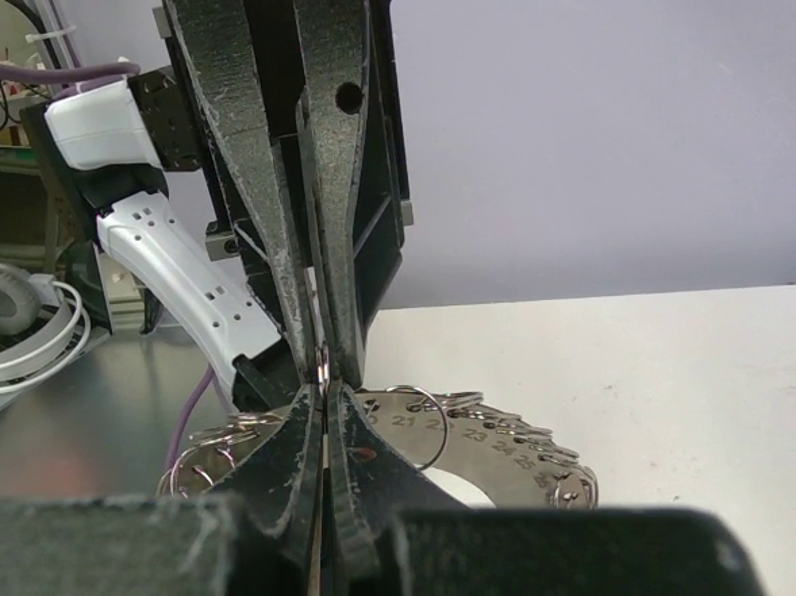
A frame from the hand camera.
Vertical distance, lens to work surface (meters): 0.427
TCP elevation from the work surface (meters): 0.327
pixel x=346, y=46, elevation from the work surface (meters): 0.394
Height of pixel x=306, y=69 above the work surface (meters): 0.390
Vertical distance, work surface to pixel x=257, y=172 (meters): 0.366
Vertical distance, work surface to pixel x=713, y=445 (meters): 0.000
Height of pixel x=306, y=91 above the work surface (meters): 0.385
